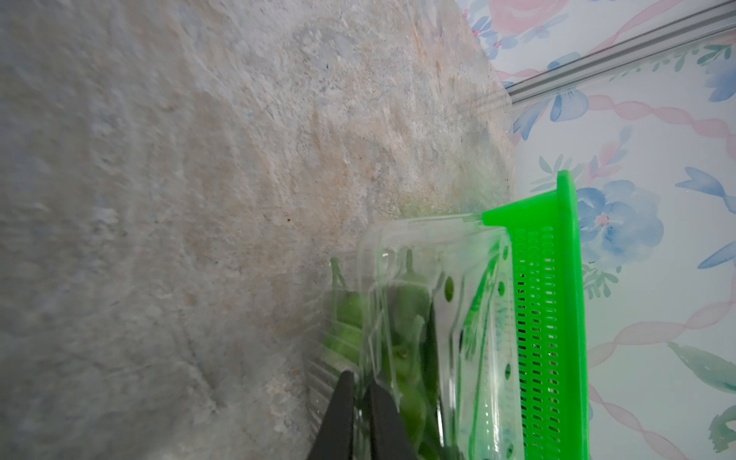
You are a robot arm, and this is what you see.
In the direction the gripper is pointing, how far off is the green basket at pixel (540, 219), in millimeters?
177mm.
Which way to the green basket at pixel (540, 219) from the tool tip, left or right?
Right.
